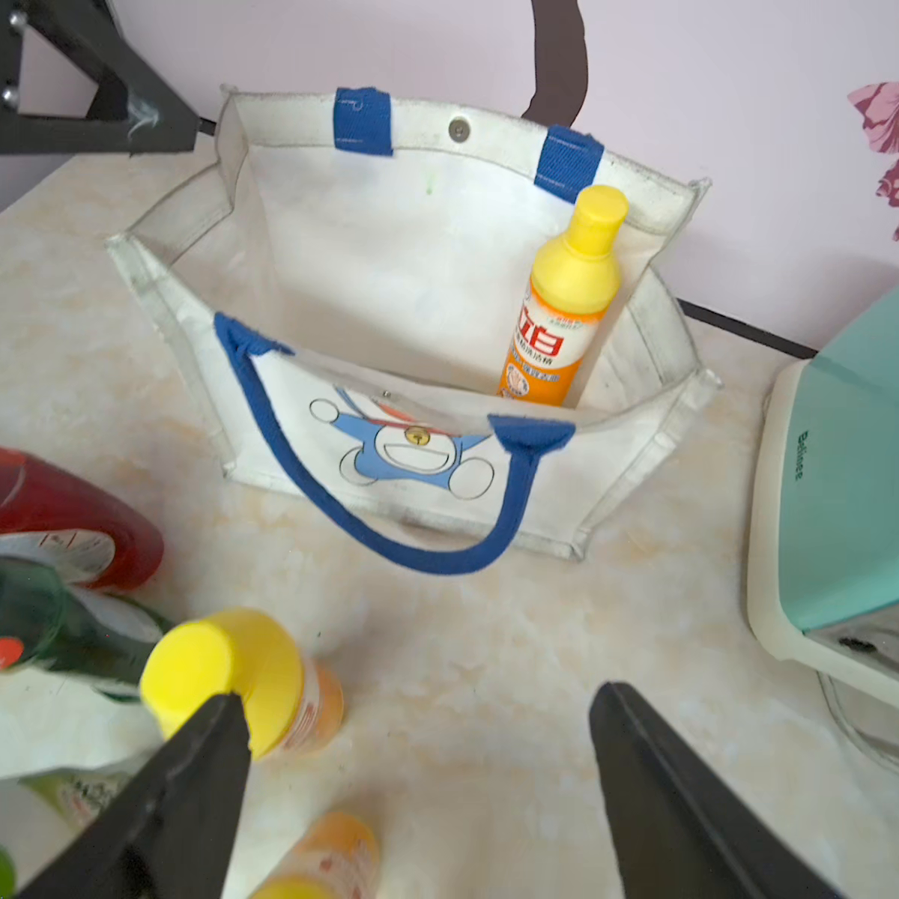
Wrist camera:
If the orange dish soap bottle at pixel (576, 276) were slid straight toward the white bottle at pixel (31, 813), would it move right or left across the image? Left
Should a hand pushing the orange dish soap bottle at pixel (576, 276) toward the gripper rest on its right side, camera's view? Yes
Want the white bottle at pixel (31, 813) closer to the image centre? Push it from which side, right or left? Left
